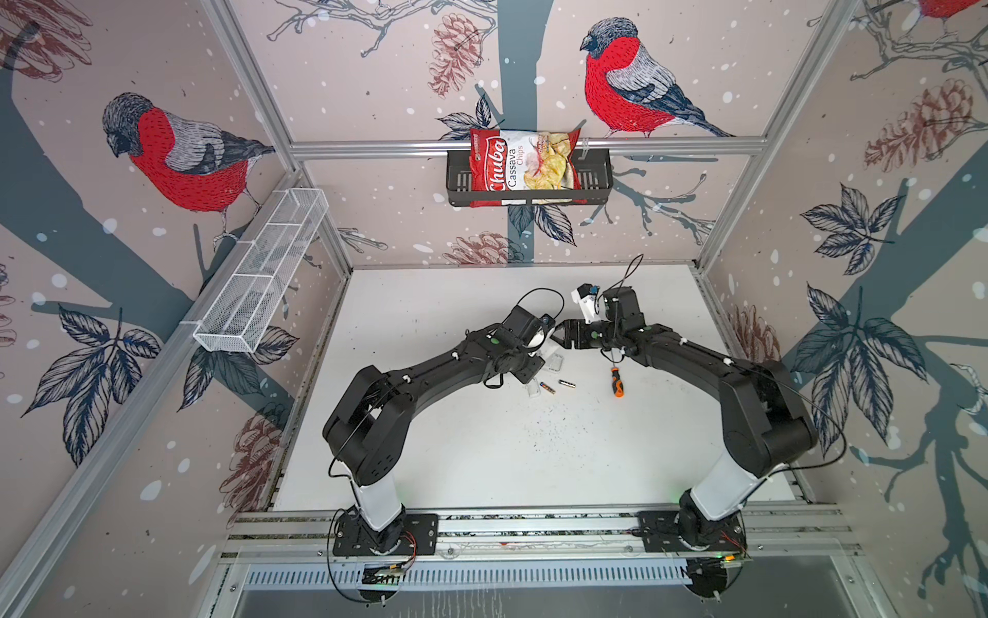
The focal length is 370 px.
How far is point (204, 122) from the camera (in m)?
0.714
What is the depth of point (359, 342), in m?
1.064
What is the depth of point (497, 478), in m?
0.821
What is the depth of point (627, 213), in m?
1.148
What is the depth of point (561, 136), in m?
0.888
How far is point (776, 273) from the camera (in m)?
0.930
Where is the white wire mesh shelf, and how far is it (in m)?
(239, 316), 0.718 m
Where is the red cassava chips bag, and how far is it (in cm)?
(501, 159), 88.5 cm
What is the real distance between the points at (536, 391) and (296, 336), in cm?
65.8
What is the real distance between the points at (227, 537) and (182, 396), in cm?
32.1
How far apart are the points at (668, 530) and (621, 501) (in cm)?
9.6
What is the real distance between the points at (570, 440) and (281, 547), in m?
0.630
